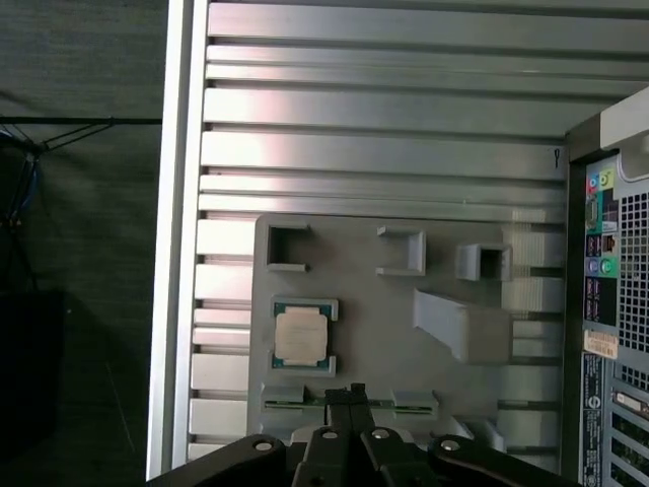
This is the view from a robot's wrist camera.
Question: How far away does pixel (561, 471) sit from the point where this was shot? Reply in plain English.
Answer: The distance from the camera to pixel (561, 471) is 0.34 meters.

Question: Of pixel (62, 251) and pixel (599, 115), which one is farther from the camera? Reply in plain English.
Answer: Between pixel (599, 115) and pixel (62, 251), the object deeper in the scene is pixel (62, 251).

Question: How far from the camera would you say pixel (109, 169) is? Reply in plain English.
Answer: In this image, the depth of pixel (109, 169) is roughly 1.23 meters.

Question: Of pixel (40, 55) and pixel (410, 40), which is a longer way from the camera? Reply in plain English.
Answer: Between pixel (40, 55) and pixel (410, 40), the greater distance from the camera belongs to pixel (40, 55).

